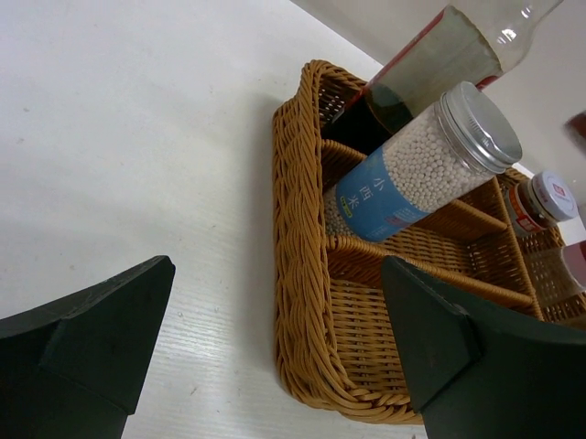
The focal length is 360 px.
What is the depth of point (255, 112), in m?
0.34
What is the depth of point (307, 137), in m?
0.26
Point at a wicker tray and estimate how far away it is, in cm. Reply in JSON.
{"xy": [336, 358], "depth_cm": 19.3}
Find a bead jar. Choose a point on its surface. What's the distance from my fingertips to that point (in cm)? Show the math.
Where the fingertips would meet: pixel (274, 264), depth ≈ 14.9 cm
Bead jar: pixel (461, 142), depth ≈ 19.7 cm
Ahead = object depth − fingertip depth = 19.7 − 14.9 = 4.8 cm
Right of the fingertips ≈ 10.2 cm
Down from the fingertips ≈ -6.2 cm
Straight-line distance = √(ahead² + right² + down²) = √(4.8² + 10.2² + (-6.2)²) = 12.9 cm
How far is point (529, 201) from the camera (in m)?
0.40
